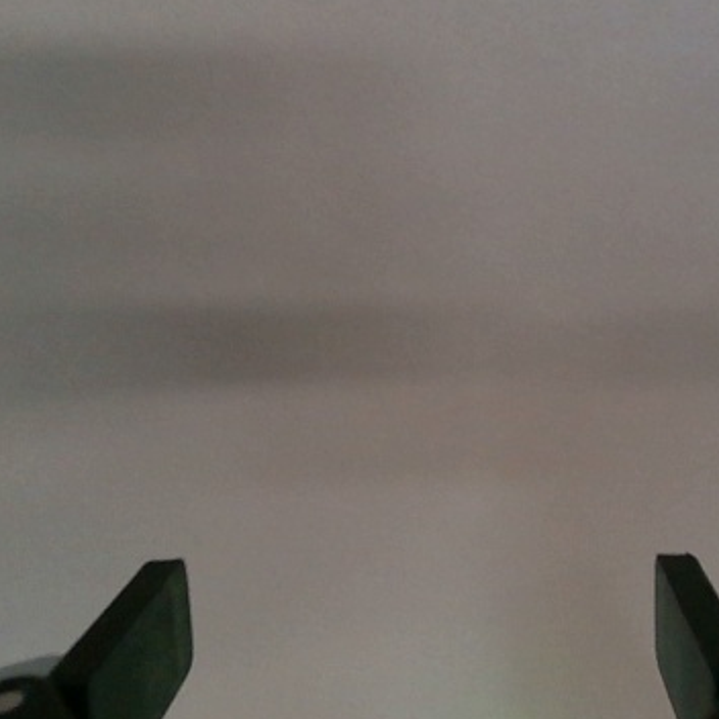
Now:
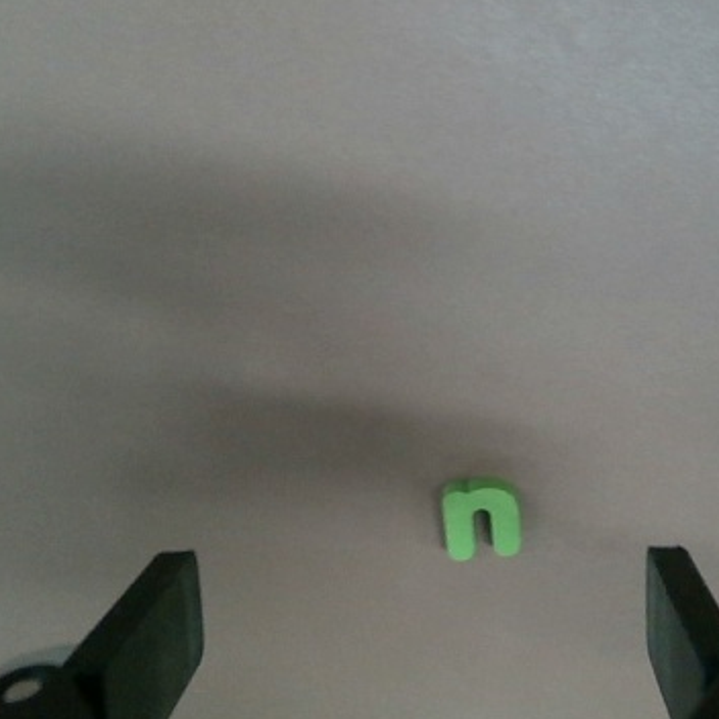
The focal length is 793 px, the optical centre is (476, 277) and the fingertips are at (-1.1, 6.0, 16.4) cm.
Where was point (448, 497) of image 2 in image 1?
out of view
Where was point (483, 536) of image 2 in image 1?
out of view
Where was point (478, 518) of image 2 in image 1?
out of view
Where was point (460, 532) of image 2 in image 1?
out of view
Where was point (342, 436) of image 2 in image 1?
[716, 307]
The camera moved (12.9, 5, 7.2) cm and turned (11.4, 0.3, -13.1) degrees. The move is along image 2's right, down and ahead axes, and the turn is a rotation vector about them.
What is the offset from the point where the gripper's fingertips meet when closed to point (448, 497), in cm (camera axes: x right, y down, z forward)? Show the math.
In image 1: out of view, so can't triangulate
Depth: about 24.2 cm
Right of the camera = (x - centre x) * depth / focal length = (448 - 476) * 24.2 / 793 = -0.9 cm
Down from the camera = (y - centre y) * depth / focal length = (497 - 277) * 24.2 / 793 = 6.7 cm
From the fingertips = (right, down, depth) - fingertips = (-0.9, 6.7, 24.2) - (-1.1, 6.0, 16.4) = (0.2, 0.7, 7.8) cm
Would the fingertips close on that exact spot? no
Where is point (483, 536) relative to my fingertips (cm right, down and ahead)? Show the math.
In image 1: out of view, so can't triangulate
Depth: about 25.3 cm
Right of the camera = (x - centre x) * depth / focal length = (483 - 476) * 25.3 / 793 = 0.2 cm
Down from the camera = (y - centre y) * depth / focal length = (536 - 277) * 25.3 / 793 = 8.3 cm
From the fingertips = (right, down, depth) - fingertips = (0.2, 8.3, 25.3) - (-1.1, 6.0, 16.4) = (1.3, 2.3, 8.9) cm
Would the fingertips close on that exact spot? no
